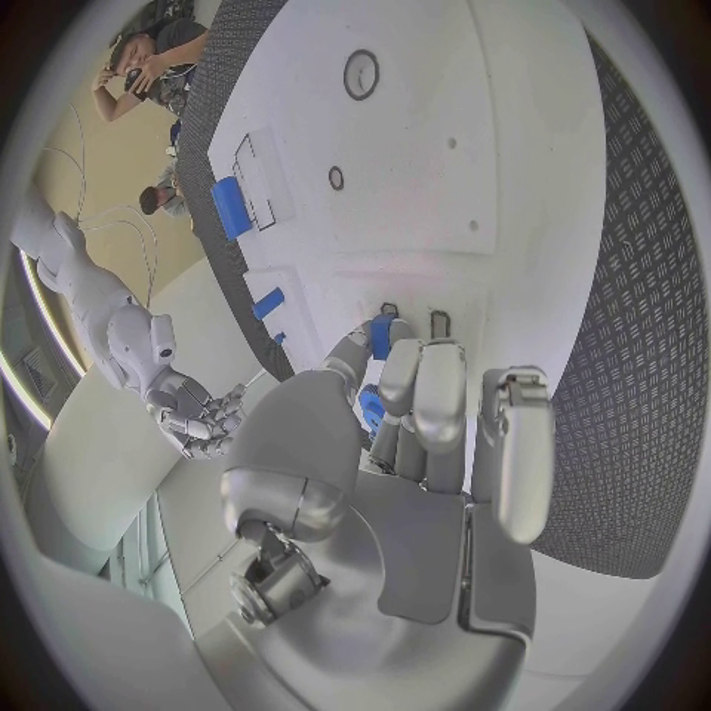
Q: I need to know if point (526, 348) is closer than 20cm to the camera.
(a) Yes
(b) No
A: (a)
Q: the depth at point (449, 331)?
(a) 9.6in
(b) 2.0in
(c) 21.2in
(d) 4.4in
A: (d)
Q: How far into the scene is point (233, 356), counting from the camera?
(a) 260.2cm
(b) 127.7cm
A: (b)
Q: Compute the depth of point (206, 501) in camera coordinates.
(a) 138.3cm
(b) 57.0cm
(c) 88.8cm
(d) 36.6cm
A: (c)
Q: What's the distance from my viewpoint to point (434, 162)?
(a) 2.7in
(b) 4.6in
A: (a)
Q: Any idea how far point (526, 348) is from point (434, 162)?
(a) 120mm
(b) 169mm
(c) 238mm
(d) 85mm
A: (d)
